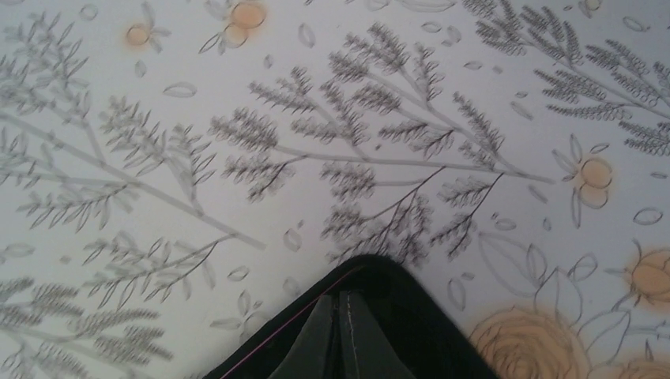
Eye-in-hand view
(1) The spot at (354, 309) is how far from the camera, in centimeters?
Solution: approx. 8.0 cm
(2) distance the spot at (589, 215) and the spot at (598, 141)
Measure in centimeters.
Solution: approx. 2.7 cm
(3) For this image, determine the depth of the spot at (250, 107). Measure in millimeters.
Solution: approx. 122 mm
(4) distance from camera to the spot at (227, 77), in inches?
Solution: approx. 4.9 in
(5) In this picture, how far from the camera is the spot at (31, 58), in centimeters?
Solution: approx. 12.6 cm
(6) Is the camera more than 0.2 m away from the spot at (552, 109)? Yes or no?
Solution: no
